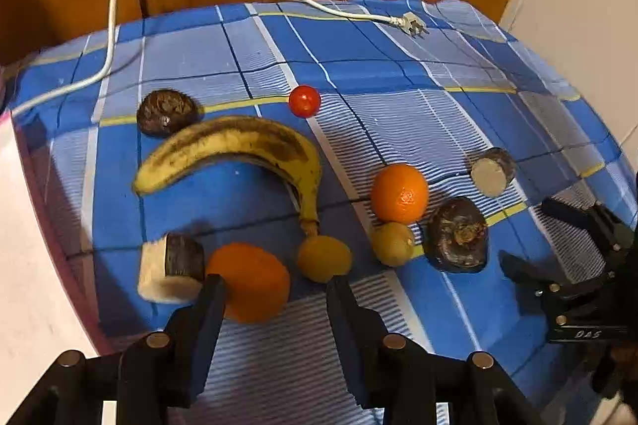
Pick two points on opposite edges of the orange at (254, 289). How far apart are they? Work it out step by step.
Real span ≈ 3.9 cm
Edges: (234, 242), (267, 319)
Span in pixels = √((267 - 234)² + (319 - 242)²) = 84 px
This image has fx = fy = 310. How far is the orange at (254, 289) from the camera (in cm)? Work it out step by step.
Depth = focal length · real span / span in pixels = 310 · 3.9 / 84 = 14.4 cm
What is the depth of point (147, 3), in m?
0.332
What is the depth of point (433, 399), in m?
0.050
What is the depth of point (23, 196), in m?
0.169
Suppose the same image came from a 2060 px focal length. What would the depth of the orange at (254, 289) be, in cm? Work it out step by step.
Depth = focal length · real span / span in pixels = 2060 · 3.9 / 84 = 95.6 cm
